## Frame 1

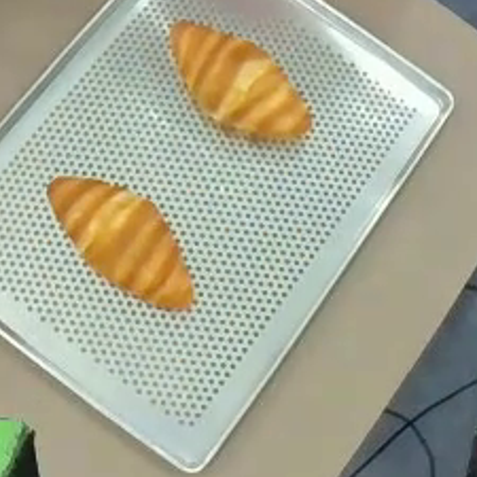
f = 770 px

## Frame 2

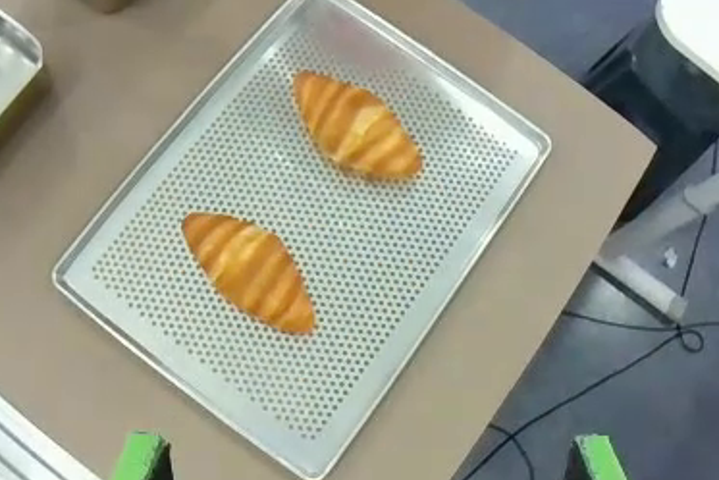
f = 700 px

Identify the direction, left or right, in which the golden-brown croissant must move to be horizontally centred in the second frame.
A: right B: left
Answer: A: right
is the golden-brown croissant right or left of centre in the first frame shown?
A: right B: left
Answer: B: left
